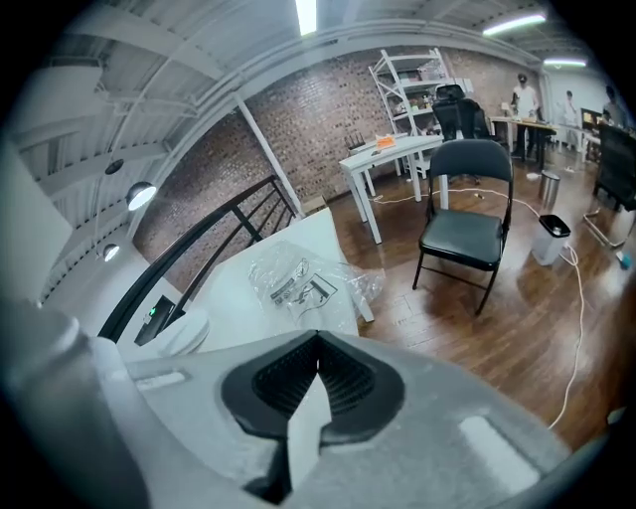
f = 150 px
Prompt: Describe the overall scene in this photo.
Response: A gripper in the foreground looks out over a large indoor workspace with a wooden floor, a brick wall and a white ceiling. White tables, a black folding chair, a shelving unit and a trash bin are spread around the room. A few people are in the background near some desks.

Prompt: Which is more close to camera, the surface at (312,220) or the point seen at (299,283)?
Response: the point seen at (299,283)

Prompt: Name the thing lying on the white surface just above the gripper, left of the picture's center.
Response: It is a clear, crumpled plastic bag or wrapper with dark printing on it.

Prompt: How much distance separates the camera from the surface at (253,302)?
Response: ~30.2 cm

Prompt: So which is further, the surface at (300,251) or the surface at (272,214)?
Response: the surface at (272,214)

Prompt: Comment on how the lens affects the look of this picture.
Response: The wide fisheye lens bends straight lines into curves and leaves the corners dark.

